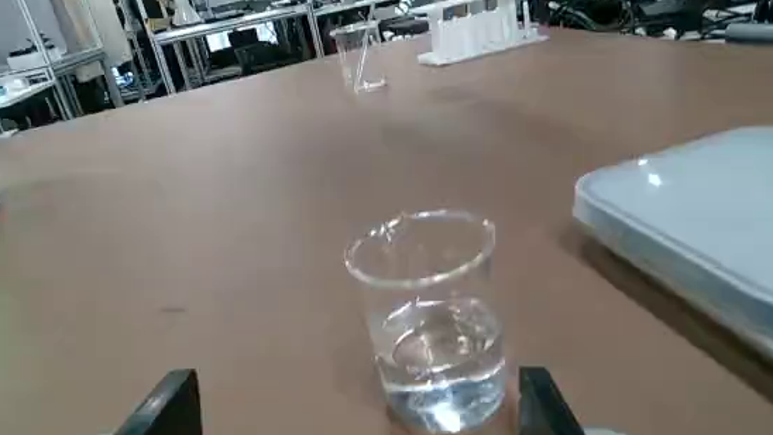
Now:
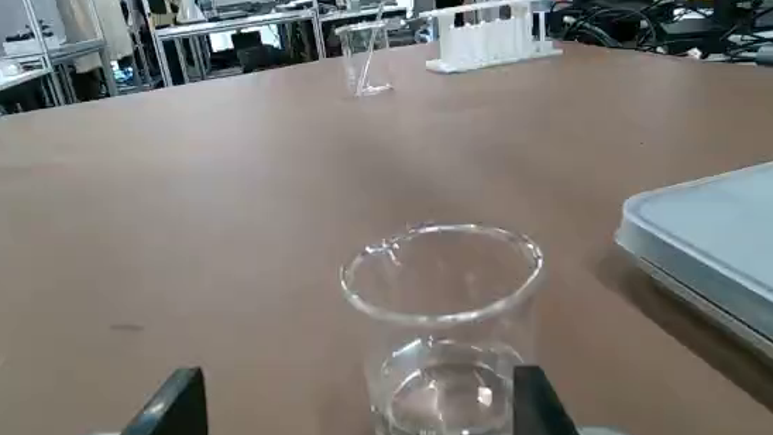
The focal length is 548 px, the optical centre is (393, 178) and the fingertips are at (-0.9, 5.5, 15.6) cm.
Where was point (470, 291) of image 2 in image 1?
[443, 259]
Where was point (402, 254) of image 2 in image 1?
[393, 236]
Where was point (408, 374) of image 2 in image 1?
[405, 332]
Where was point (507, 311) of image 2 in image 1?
[470, 271]
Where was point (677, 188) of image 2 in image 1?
[623, 166]
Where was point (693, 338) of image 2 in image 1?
[647, 298]
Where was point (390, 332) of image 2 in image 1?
[381, 290]
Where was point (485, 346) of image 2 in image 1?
[459, 302]
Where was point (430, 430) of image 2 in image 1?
[423, 369]
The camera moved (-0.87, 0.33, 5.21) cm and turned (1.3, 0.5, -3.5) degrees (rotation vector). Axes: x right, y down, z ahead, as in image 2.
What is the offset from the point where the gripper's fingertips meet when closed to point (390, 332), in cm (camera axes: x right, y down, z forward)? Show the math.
Same point in image 1: (381, 290)
Lens distortion: small
Corrected for the turn = (381, 290) rotated by (-1.3, -0.5, 3.5) degrees = (369, 302)
Shift in y = 302 - 332 = -30 px
Pixels from centre = 302 - 178 = 124 px
Depth = (focal length × move down - pixels from centre × move ahead) / shift = (548 × 0.33 - 124 × 5.21) / (-30) = (180.84 - 646.04) / (-30) = -465.2 / (-30) = 15.5 cm
Right of the camera = (x - centre x) × depth / focal length = (390 - 393) × 15.5 / 548 = -0.1 cm
Down from the camera = (y - centre y) × depth / focal length = (332 - 178) × 15.5 / 548 = 4.4 cm
From the fingertips = (right, down, depth) - fingertips = (-0.1, 4.4, 15.5) - (-0.9, 5.5, 15.6) = (0.8, -1.1, -0.1) cm
Between the fingers? maybe
